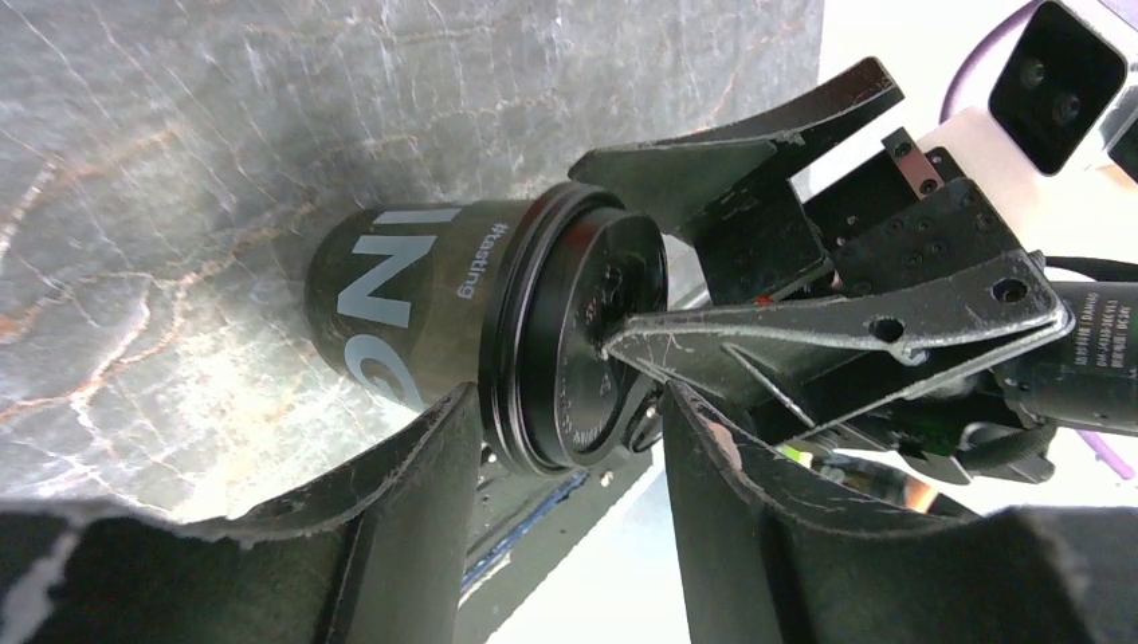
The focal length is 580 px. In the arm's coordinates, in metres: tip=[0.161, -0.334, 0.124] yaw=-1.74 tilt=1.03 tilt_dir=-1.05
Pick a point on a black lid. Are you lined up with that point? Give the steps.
Black lid: at (577, 342)
Where the gripper would land if it went straight down: (561, 393)
Error right in the image ≈ 0.008 m
Error up in the image ≈ 0.012 m
Image right, in the arm's axes = (cos(yaw), sin(yaw)) = (cos(-1.74), sin(-1.74)) = (-0.168, -0.986)
Image up, in the arm's axes = (-sin(yaw), cos(yaw)) = (0.986, -0.168)
Move = error right × image right + error up × image up = 0.008 × (-0.168, -0.986) + 0.012 × (0.986, -0.168) = (0.010, -0.010) m
Target = tip + move = (0.161, -0.334) + (0.010, -0.010) = (0.171, -0.344) m
Length of the move = √(0.010² + (-0.010)²) = 0.014 m
Lined up (within 0.02 m)? 0.014 < 0.02, so yes
